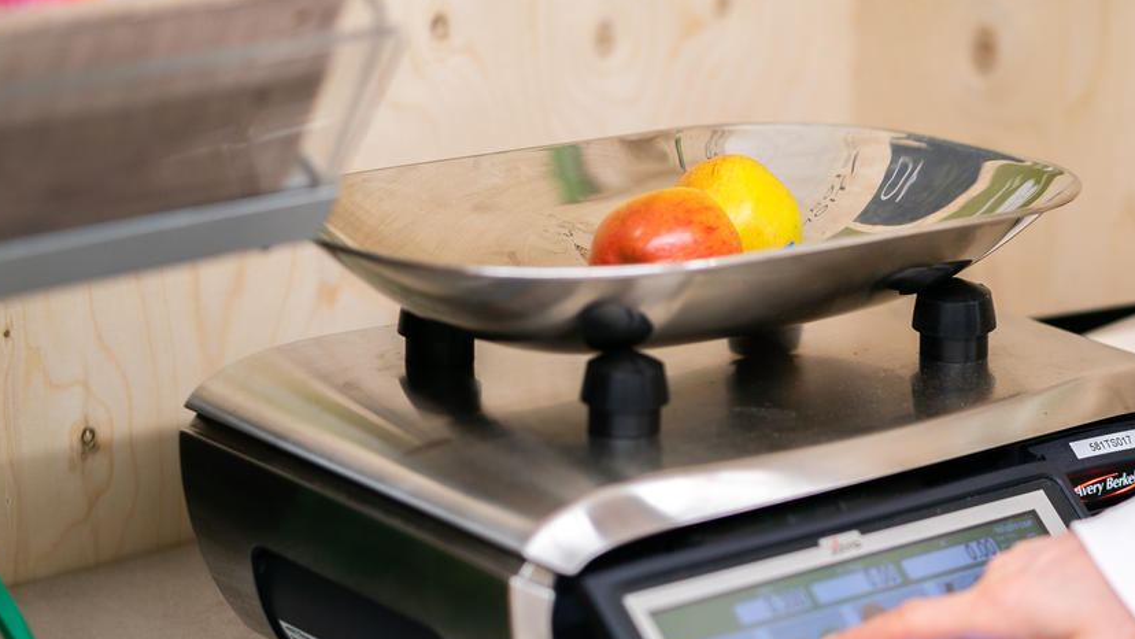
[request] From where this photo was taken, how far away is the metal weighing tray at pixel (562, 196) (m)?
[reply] around 1.35 m
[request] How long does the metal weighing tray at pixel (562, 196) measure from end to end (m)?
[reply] around 0.38 m
